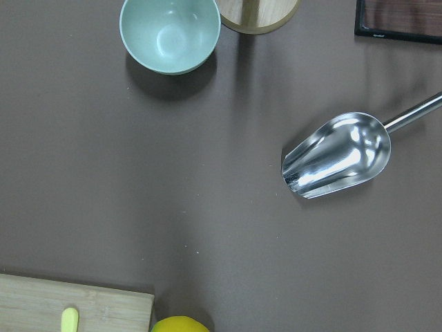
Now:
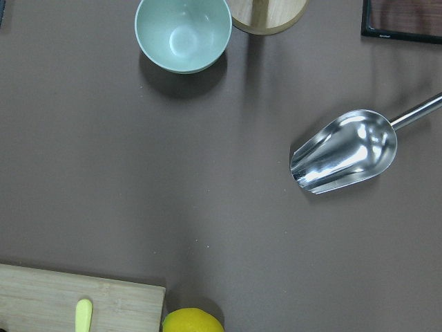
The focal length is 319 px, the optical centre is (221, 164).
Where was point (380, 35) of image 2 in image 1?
[374, 35]
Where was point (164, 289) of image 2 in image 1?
[152, 297]
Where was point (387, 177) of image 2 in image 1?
[381, 180]
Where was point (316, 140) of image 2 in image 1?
[309, 142]
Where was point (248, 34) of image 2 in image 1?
[239, 34]
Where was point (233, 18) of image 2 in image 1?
[223, 17]
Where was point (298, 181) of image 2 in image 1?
[290, 185]
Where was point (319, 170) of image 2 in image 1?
[312, 174]
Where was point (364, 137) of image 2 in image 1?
[357, 140]
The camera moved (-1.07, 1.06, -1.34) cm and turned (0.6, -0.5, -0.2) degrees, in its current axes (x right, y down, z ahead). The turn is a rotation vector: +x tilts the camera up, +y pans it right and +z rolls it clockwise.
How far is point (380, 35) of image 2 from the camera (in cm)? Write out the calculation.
Same point in image 1: (374, 35)
Lens distortion: small
Corrected for the turn = (374, 35) rotated by (-0.6, 0.5, 0.2) degrees = (377, 39)
Shift in y = 39 - 35 = 4 px, too small to triangulate
Depth ≈ 49.4 cm
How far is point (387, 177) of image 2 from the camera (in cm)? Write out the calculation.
Same point in image 1: (381, 180)
Lens distortion: small
Corrected for the turn = (381, 180) rotated by (-0.6, 0.5, 0.2) degrees = (385, 184)
Shift in y = 184 - 177 = 7 px, too small to triangulate
Depth ≈ 48.5 cm
